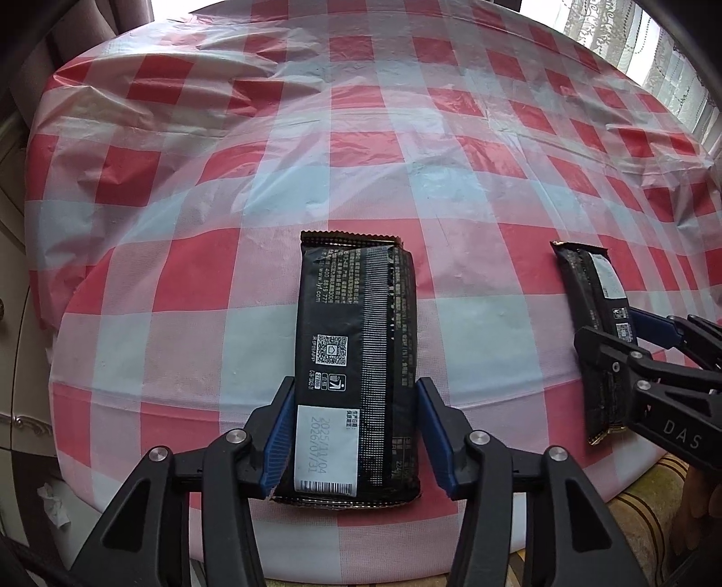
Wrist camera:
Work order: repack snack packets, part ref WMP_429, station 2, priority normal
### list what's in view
two black packets, checked tablecloth, grippers, lace curtain, part of a hand

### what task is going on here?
looks like picking up black packets with grippers

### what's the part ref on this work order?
The part ref is WMP_429.

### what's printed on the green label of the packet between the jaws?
label is white, not green; it has a date and barcode

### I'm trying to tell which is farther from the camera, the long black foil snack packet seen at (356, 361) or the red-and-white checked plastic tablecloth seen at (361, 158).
the red-and-white checked plastic tablecloth

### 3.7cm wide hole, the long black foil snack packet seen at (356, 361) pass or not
nope

